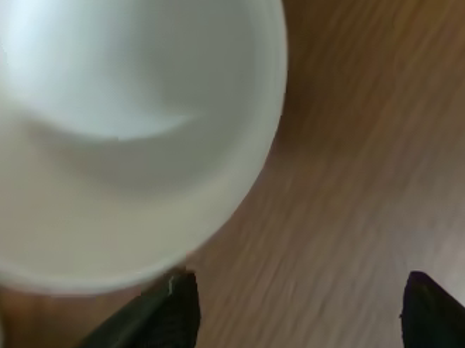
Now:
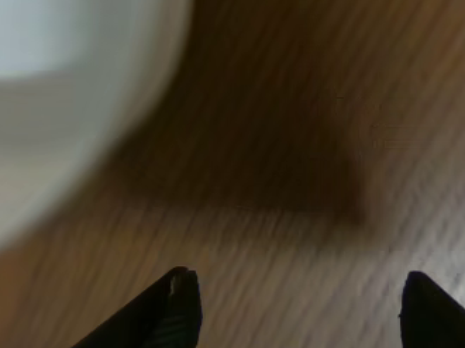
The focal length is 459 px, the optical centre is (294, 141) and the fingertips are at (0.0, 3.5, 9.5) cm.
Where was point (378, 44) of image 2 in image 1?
[369, 38]
